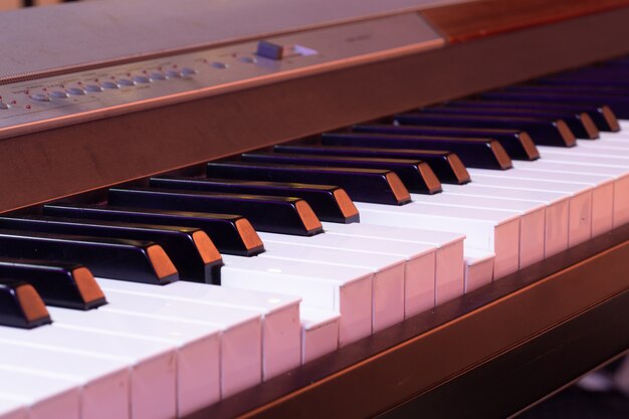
Of the black piano key located at (208, 222) and point (255, 109), which has the smaller depth?
Answer: the black piano key located at (208, 222)
Length of the straight line joining the white piano key located at (238, 298) and the black piano key located at (208, 222) (inches)?
Answer: about 2.9 inches
I'd like the distance from the camera to the white piano key located at (238, 298). (in inches)
Answer: about 22.4 inches
Depth of point (244, 316) from the viewer (inches)?
Answer: about 21.7 inches
How far is point (185, 253) located from point (255, 109) (inches)?
Answer: about 8.0 inches
Quick one: depth of point (184, 269) (inches)?
Answer: about 24.0 inches
How far does the camera sit from point (185, 253) (inches)?
Answer: about 23.9 inches
How far from point (244, 316) is point (184, 269) (inches)?
Answer: about 2.5 inches
